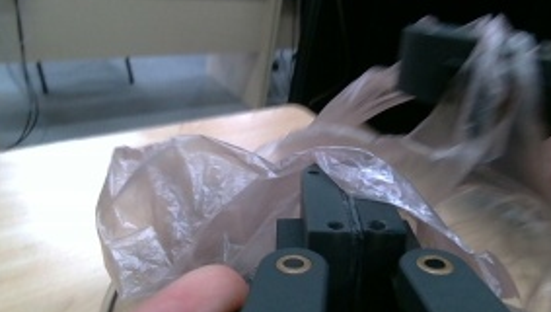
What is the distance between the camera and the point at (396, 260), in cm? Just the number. 8
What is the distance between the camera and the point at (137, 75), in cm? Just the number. 237
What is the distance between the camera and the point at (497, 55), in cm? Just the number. 10
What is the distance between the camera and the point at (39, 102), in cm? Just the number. 194
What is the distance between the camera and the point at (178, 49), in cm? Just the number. 179
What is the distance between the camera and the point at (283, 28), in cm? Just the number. 208
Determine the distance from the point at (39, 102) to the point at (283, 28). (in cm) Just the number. 116
